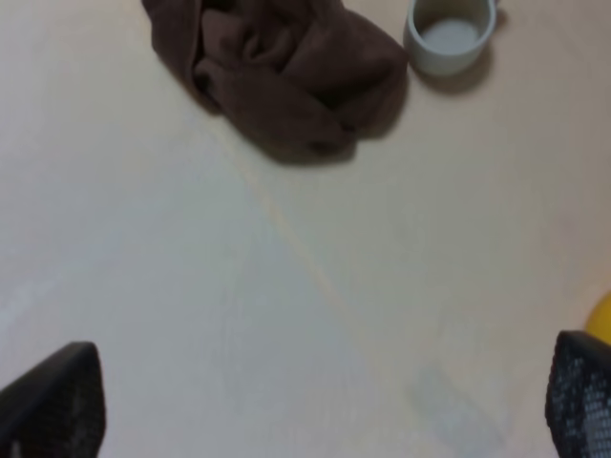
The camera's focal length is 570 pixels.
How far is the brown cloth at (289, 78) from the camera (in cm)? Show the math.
Real size ~ 14.6 cm
Edges: (179, 78), (405, 78)
Apparent size = 405 - 179 = 226 px
Distance = focal length * real size / apparent size = 570 * 14.6 / 226 = 36.8 cm
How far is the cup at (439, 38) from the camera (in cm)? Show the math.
Real size ~ 5.2 cm
Edges: (405, 38), (489, 38)
Apparent size = 489 - 405 = 84 px
Distance = focal length * real size / apparent size = 570 * 5.2 / 84 = 35.3 cm
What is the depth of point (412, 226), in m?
0.385
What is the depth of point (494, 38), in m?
0.391
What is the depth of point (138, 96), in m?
0.400
